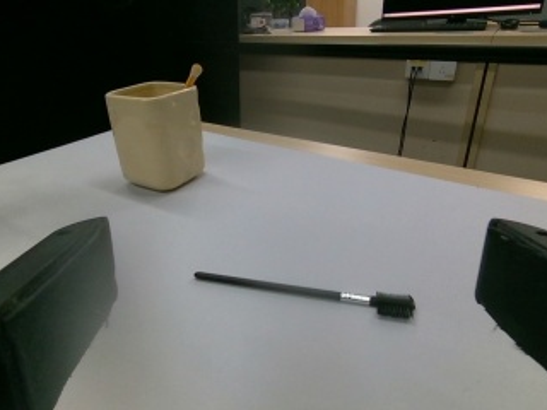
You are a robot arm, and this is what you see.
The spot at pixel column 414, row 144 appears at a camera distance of 1.52 metres.
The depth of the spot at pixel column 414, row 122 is 1.48 metres.
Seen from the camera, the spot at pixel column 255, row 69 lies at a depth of 1.77 metres.
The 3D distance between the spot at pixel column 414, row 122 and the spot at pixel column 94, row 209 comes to 1.36 metres.
